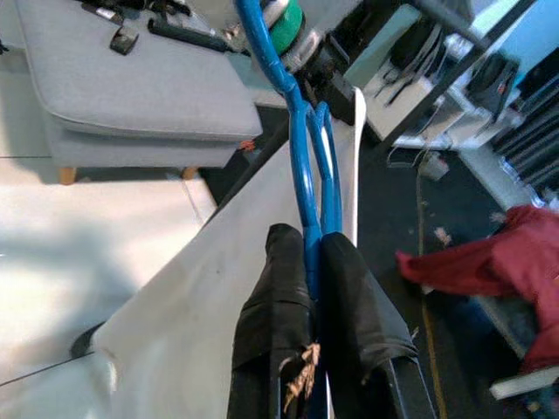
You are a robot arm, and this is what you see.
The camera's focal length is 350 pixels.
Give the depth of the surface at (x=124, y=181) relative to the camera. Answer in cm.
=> Maybe 104.8 cm.
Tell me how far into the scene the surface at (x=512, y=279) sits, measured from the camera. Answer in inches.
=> 43.8 in or so.
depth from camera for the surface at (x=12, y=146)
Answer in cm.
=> Its depth is about 92.6 cm.
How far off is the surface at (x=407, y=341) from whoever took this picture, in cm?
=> Estimated at 6.3 cm.
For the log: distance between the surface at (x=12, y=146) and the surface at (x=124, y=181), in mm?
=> About 283 mm, straight-line.
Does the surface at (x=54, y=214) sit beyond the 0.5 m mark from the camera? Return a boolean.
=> True
